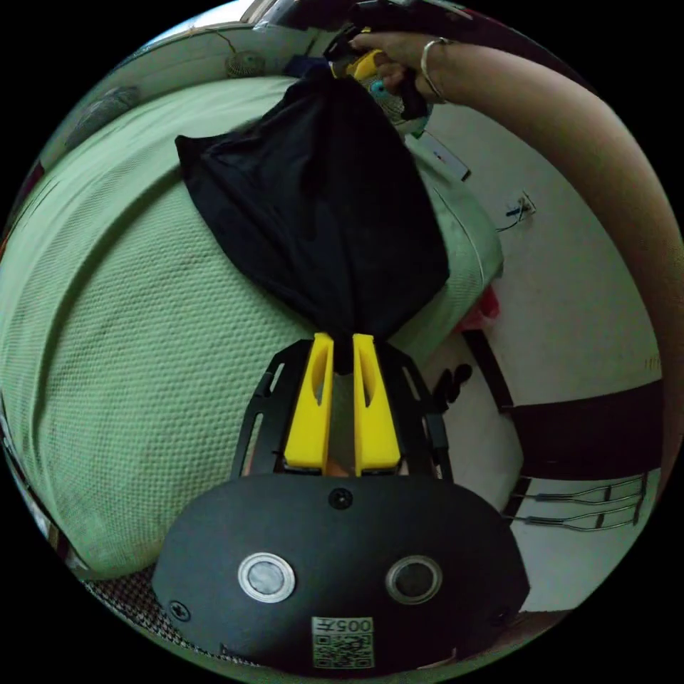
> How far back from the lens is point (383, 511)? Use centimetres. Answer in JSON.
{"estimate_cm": 4}
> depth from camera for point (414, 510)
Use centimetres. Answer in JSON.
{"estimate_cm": 4}
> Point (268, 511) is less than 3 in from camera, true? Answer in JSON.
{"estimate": true}
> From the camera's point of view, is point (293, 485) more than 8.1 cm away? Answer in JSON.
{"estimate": false}
